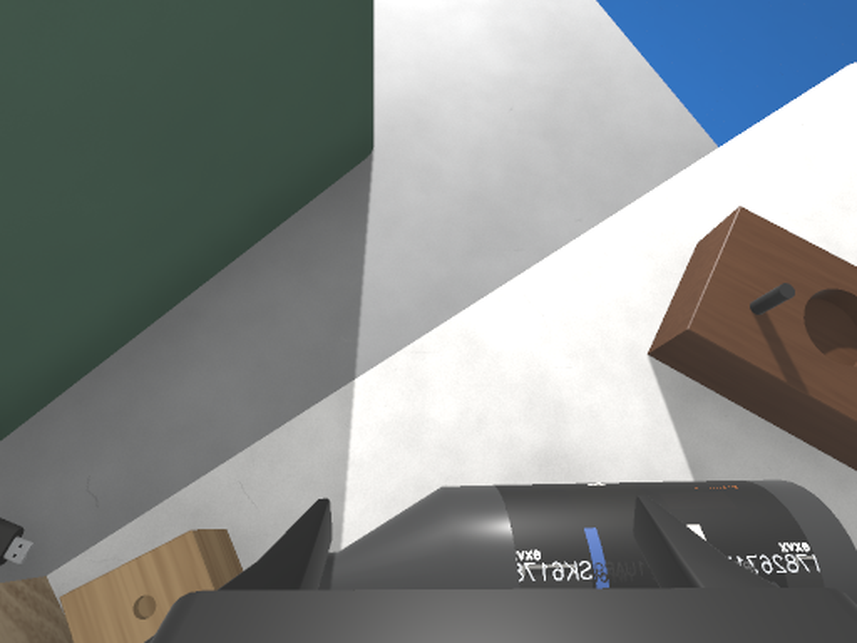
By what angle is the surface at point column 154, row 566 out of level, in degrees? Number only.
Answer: 0
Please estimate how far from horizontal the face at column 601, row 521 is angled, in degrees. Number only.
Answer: 38
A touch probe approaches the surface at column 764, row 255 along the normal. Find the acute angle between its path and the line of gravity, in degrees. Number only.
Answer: 0
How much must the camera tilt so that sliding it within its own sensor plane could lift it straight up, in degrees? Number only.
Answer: 70
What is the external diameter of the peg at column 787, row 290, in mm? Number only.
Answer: 6
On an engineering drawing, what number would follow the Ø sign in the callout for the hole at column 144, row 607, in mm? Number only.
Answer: 7
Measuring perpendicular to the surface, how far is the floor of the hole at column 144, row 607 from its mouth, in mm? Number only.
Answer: 4
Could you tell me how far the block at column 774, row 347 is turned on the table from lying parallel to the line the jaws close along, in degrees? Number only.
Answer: 30
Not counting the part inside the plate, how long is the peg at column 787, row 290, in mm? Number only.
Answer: 19
